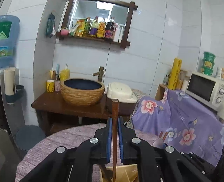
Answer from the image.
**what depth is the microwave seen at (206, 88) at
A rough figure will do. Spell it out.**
twenty-seven inches

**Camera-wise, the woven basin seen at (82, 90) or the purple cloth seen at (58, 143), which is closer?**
the purple cloth

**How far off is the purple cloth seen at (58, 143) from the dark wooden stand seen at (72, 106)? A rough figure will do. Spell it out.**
fifteen inches

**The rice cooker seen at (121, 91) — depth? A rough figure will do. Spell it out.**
twenty-nine inches

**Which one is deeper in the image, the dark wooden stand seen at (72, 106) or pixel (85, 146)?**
the dark wooden stand seen at (72, 106)

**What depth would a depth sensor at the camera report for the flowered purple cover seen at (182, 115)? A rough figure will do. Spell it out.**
thirty-three inches

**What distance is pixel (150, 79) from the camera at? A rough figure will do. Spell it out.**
forty-nine inches

